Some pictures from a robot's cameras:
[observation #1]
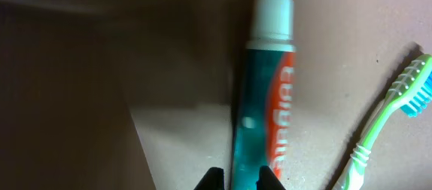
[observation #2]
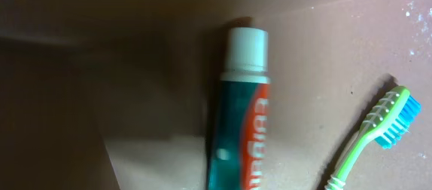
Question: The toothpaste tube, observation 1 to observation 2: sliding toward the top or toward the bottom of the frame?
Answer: toward the bottom

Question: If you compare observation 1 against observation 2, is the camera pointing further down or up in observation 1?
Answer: down

